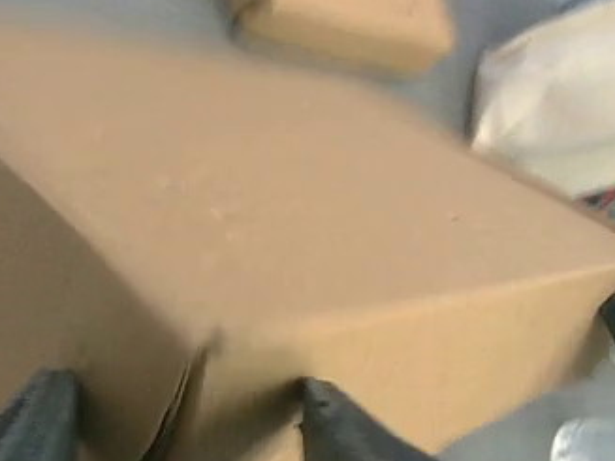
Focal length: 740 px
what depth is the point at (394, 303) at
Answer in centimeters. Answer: 16.8cm
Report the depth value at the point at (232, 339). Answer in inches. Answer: 5.0in
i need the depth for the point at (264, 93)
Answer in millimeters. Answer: 299mm
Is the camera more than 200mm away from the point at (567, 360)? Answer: yep
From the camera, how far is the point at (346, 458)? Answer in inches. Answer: 4.0in
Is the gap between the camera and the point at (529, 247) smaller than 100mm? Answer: nope
